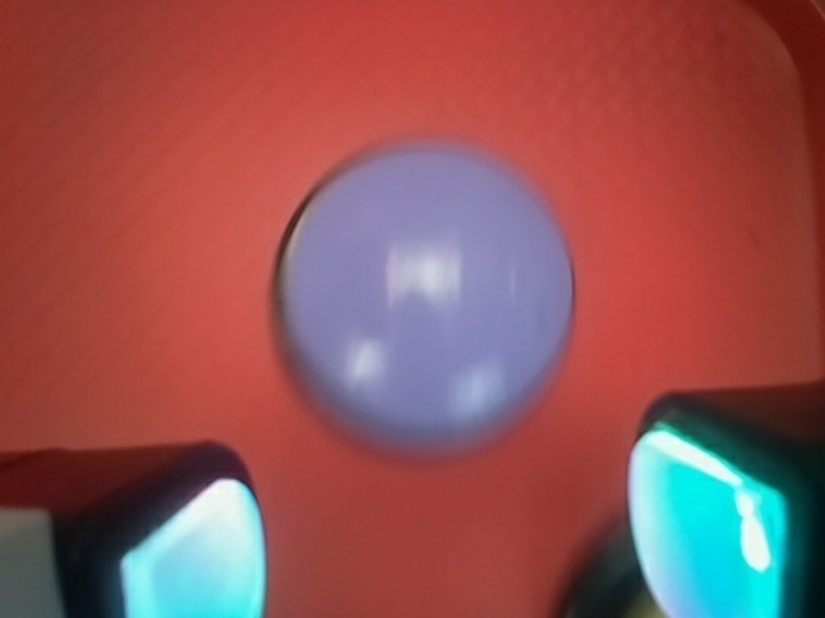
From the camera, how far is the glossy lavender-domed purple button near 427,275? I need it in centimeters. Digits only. 12.5
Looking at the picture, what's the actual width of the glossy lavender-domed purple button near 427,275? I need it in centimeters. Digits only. 7.4
